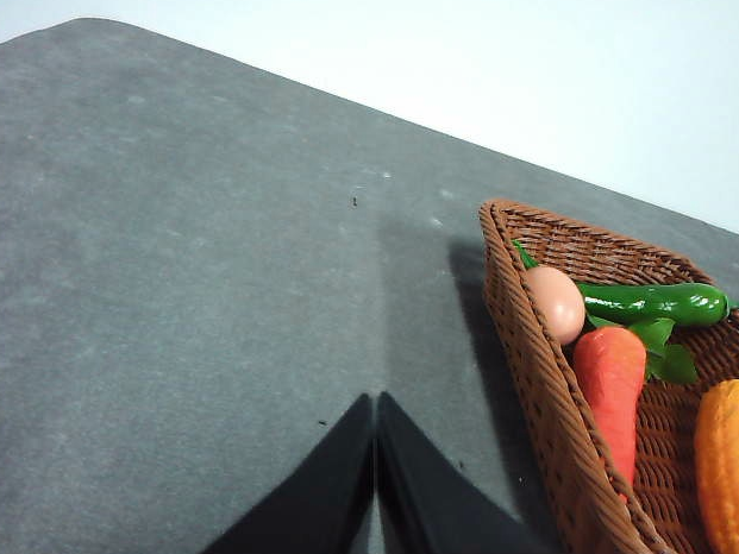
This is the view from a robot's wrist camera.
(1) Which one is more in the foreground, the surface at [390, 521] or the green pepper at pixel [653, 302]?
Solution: The surface at [390, 521]
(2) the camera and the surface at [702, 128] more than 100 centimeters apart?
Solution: No
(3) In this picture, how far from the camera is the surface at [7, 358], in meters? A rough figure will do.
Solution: 0.24 meters
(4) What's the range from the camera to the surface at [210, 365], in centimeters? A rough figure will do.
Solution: 28 centimeters
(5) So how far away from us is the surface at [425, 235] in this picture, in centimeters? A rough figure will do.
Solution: 47 centimeters
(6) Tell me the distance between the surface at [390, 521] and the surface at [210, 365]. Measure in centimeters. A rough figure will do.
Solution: 20 centimeters
